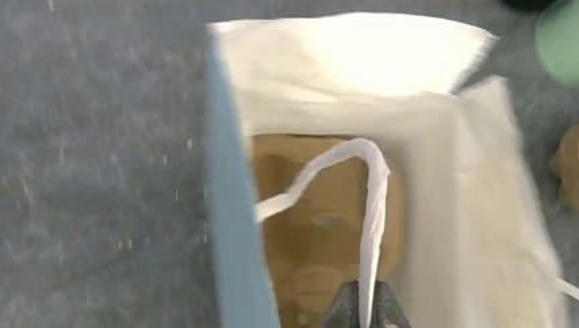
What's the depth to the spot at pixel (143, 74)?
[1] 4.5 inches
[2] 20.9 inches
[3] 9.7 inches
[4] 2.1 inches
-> 2
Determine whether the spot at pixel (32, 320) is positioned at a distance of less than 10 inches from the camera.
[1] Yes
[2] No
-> 2
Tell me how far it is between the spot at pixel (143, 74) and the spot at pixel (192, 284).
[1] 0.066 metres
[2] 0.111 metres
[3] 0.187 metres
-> 3
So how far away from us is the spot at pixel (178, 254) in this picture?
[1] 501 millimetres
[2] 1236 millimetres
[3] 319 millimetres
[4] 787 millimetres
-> 1
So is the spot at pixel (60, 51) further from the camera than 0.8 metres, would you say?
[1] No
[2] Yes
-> 1
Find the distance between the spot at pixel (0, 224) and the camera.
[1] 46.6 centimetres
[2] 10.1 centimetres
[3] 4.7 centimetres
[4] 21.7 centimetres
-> 1
